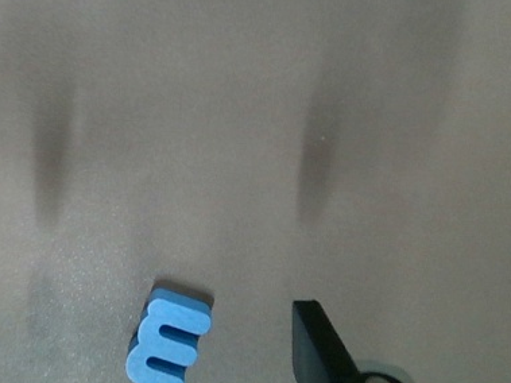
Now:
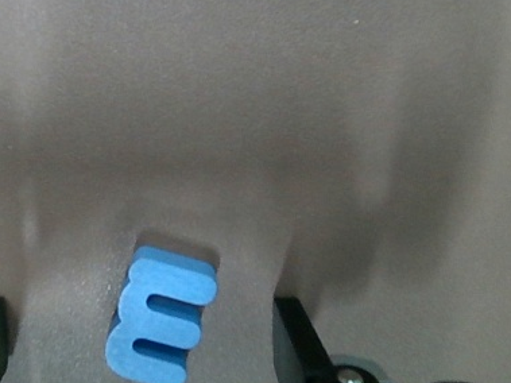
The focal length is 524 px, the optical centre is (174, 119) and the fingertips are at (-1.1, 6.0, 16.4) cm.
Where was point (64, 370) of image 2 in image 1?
[91, 376]
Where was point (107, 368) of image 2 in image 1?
[125, 378]
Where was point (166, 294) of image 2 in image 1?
[174, 325]
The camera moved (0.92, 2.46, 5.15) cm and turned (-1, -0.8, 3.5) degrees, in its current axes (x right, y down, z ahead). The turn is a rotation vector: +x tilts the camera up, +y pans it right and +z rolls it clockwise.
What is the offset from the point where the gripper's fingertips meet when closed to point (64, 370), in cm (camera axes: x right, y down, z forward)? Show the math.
In image 1: (91, 376)
Lens distortion: small
With the camera's turn undone = (91, 376) rotated by (1, 0.8, -3.5) degrees = (115, 369)
Shift in x = 115 - 64 = 51 px
Pixels from centre = 115 - 174 = -59 px
Depth = (focal length * move right - pixels from centre * move ahead) / shift = (524 * 0.92 - (-59) * 5.15) / 51 = (482.08 - (-303.85)) / 51 = 785.93 / 51 = 15.4 cm
Right of the camera = (x - centre x) * depth / focal length = (64 - 174) * 15.4 / 524 = -3.2 cm
Down from the camera = (y - centre y) * depth / focal length = (370 - 119) * 15.4 / 524 = 7.4 cm
Offset = (right, down, depth) - fingertips = (-3.2, 7.4, 15.4) - (-1.1, 6.0, 16.4) = (-2.1, 1.4, -1.0) cm
Is that point where the fingertips would close? maybe
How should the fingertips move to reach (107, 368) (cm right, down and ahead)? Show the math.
In image 1: (125, 378)
Lens distortion: small
With the camera's turn undone = (125, 378) rotated by (1, 0.8, -3.5) degrees = (148, 369)
Shift in x = 148 - 107 = 41 px
Pixels from centre = 148 - 174 = -26 px
Depth = (focal length * move right - pixels from centre * move ahead) / shift = (524 * 0.92 - (-26) * 5.15) / 41 = (482.08 - (-133.9)) / 41 = 615.98 / 41 = 15.0 cm
Right of the camera = (x - centre x) * depth / focal length = (107 - 174) * 15.0 / 524 = -1.9 cm
Down from the camera = (y - centre y) * depth / focal length = (368 - 119) * 15.0 / 524 = 7.1 cm
Offset = (right, down, depth) - fingertips = (-1.9, 7.1, 15.0) - (-1.1, 6.0, 16.4) = (-0.8, 1.1, -1.4) cm
Is that point where the fingertips would close? maybe
